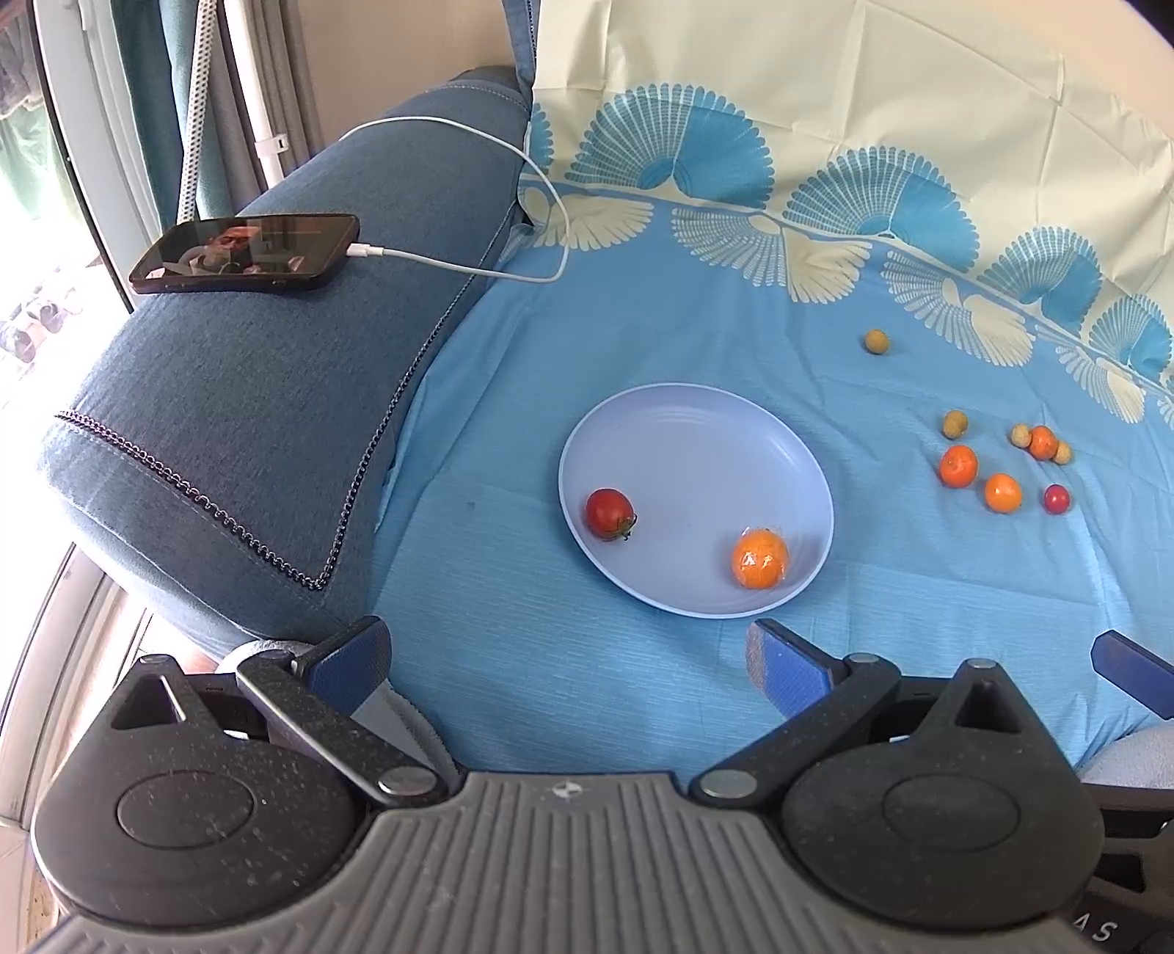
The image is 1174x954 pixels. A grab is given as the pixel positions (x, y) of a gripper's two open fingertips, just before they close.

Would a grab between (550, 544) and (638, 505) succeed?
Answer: Yes

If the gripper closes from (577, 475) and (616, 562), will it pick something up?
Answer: No

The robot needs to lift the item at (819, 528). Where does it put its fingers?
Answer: [[722, 536], [829, 578]]

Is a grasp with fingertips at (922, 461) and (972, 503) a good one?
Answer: No

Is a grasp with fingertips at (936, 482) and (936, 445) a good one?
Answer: No

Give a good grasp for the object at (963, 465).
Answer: [[930, 450], [977, 493]]

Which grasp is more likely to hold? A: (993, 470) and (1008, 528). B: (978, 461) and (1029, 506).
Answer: A

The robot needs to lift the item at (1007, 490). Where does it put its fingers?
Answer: [[989, 470], [1006, 525]]

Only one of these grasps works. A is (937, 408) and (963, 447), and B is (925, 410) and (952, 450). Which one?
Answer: A

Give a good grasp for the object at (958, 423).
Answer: [[935, 413], [968, 443]]

